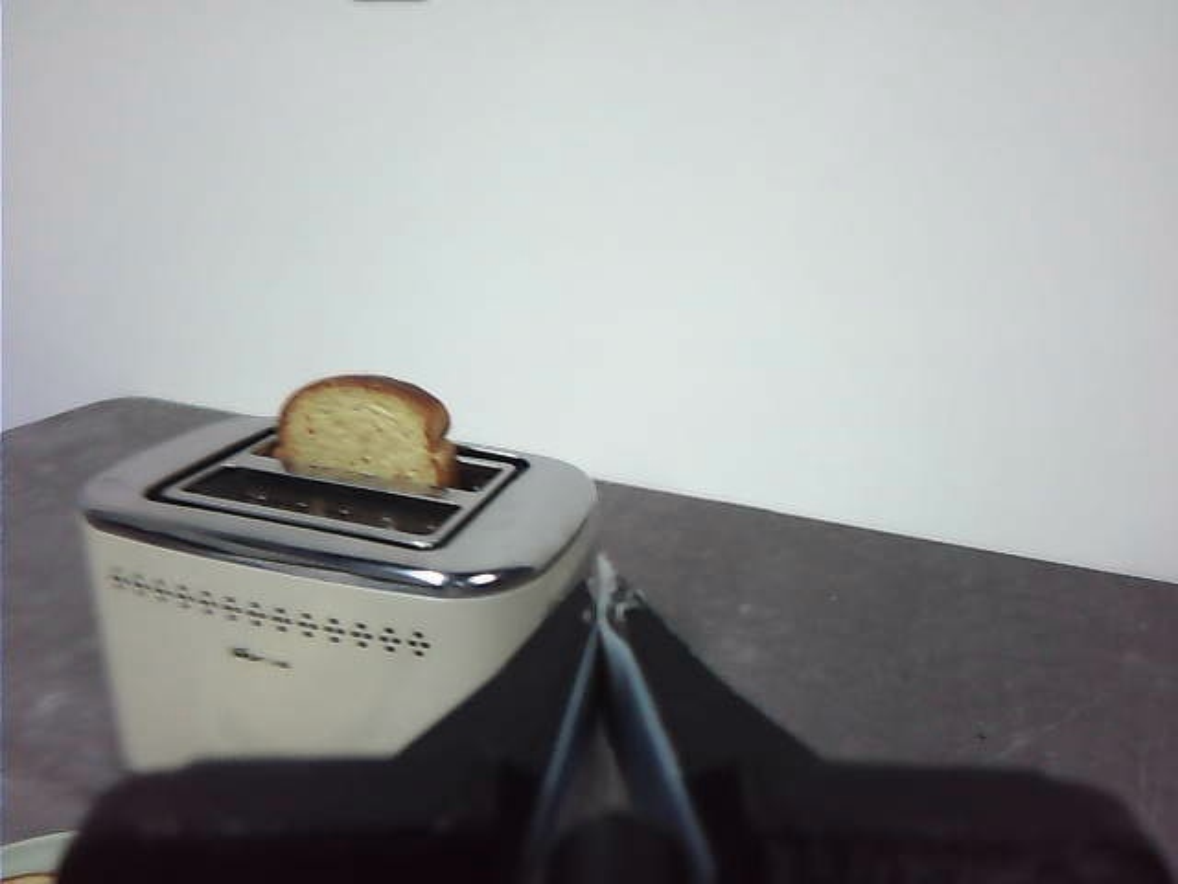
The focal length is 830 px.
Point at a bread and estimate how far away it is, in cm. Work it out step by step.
Pixel: (370, 424)
Edge pixels: (280, 417), (445, 435)
Span in pixels = √((445 − 280)² + (435 − 417)²) = 166 px
Physical span ≈ 9.4 cm
Distance = focal length × physical span ÷ span in pixels = 830 × 9.4 ÷ 166 = 47.0 cm
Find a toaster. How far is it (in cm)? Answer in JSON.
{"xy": [313, 616], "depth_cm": 37.2}
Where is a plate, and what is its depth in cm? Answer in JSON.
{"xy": [39, 848], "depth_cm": 39.8}
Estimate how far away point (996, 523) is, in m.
0.79
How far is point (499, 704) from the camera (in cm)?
8.9
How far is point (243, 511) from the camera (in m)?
0.40
